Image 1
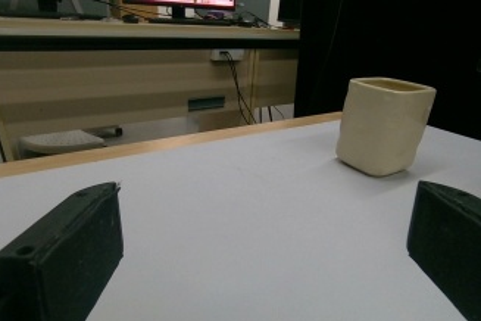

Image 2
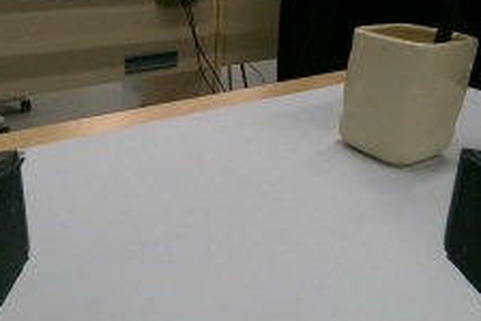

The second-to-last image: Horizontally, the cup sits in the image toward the right.
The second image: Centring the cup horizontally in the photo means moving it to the left.
